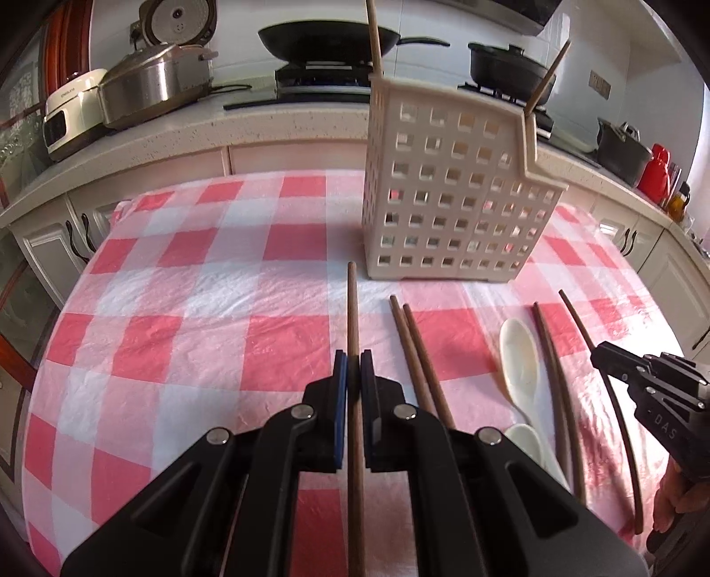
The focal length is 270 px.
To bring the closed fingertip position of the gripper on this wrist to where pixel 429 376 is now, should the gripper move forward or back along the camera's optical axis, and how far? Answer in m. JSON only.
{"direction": "forward", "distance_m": 0.029}

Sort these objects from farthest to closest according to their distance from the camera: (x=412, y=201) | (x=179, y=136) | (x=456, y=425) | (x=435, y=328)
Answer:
(x=179, y=136) → (x=435, y=328) → (x=412, y=201) → (x=456, y=425)

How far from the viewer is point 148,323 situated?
171 millimetres

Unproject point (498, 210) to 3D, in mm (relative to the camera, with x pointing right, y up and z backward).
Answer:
(101, 57, -167)

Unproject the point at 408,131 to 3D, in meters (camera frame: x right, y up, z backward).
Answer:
(0.030, 0.087, -0.129)

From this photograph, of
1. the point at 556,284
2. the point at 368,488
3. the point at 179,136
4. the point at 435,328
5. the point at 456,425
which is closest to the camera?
the point at 368,488

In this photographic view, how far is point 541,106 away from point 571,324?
0.648 metres

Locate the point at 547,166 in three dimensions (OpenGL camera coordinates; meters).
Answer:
(0.325, 0.211, -0.339)

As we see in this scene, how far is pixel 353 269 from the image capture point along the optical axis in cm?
17.7

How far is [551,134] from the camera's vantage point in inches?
23.10

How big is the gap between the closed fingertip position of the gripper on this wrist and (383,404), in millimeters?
50

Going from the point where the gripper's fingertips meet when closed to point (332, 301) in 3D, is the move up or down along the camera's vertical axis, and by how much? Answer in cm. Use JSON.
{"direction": "up", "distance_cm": 2.8}

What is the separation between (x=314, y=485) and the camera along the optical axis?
115mm

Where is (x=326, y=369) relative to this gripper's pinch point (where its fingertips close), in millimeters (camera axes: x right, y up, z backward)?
(-16, -12, -33)

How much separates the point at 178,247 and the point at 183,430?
185 mm

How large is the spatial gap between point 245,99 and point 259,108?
0.502 feet

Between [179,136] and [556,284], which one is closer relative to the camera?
[556,284]

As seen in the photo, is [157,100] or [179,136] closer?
[179,136]

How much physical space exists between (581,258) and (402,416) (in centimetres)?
37.0

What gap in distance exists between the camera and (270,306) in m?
0.192

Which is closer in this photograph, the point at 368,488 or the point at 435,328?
the point at 368,488

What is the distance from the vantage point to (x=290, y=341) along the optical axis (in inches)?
6.86

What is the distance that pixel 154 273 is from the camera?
0.679 ft

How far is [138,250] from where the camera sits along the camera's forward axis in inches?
9.00

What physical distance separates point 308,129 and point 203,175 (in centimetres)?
17.1

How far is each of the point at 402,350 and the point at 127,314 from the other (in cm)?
22.5

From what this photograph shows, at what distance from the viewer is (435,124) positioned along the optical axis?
0.410 ft
